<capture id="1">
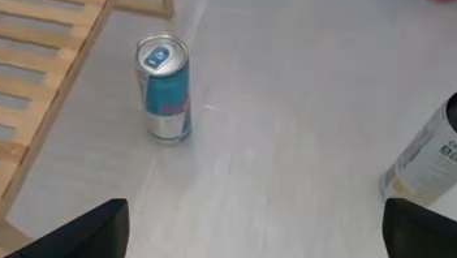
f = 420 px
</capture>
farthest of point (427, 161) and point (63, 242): point (427, 161)
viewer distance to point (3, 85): 13.0 inches
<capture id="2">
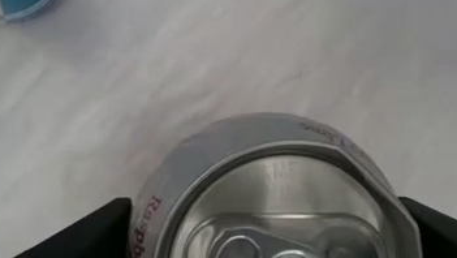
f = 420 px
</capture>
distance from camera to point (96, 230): 3.3 inches
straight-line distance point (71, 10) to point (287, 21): 3.9 inches
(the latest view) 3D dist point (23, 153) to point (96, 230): 4.8 inches
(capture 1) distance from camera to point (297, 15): 24.2 inches
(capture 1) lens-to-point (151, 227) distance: 17.7 inches
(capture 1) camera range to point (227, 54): 22.6 inches
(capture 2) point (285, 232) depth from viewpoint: 3.3 inches
